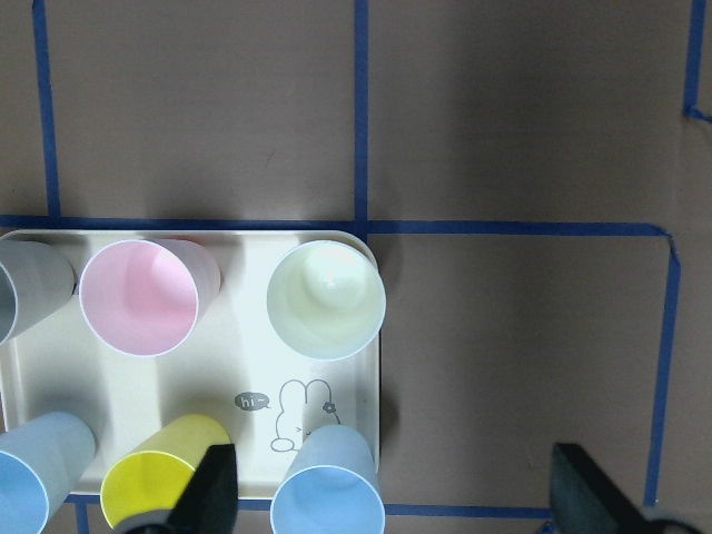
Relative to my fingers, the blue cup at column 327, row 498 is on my left.
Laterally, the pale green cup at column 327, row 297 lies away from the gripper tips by 3.9 centimetres to the left.
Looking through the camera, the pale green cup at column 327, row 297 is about 40.7 centimetres away.
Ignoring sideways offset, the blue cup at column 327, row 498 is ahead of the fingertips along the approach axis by 23.7 centimetres.
